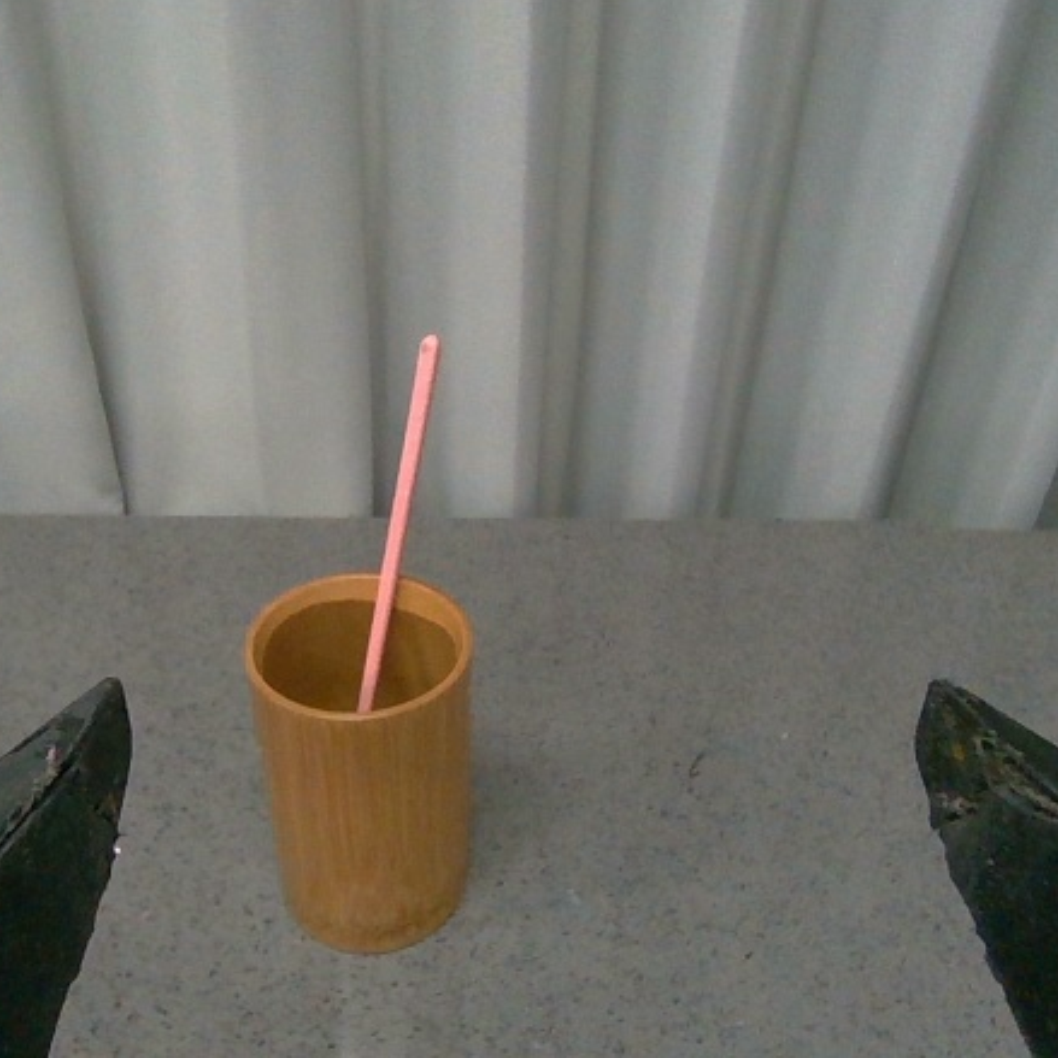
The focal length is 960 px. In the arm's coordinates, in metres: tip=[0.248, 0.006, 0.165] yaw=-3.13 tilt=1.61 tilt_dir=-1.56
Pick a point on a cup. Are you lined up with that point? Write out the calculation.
Cup: pixel (365, 786)
Spot straight below the gripper: below the image
Gap right in the image ~ -0.034 m
Gap up in the image ~ 0.165 m
Image right, in the arm's axes = (cos(yaw), sin(yaw)) = (cos(-3.13), sin(-3.13)) = (-1.000, -0.012)
Image up, in the arm's axes = (-sin(yaw), cos(yaw)) = (0.012, -1.000)
Move = gap right * image right + gap up * image up = -0.034 * (-1.000, -0.012) + 0.165 * (0.012, -1.000) = (0.036, -0.165) m
New position = tip + move = (0.248, 0.006) + (0.036, -0.165) = (0.284, -0.159) m
Length of the move = sqrt(0.036**2 + (-0.165)**2) = 0.169 m
Lined up (within 0.02 m)? 0.169 >= 0.02, so no
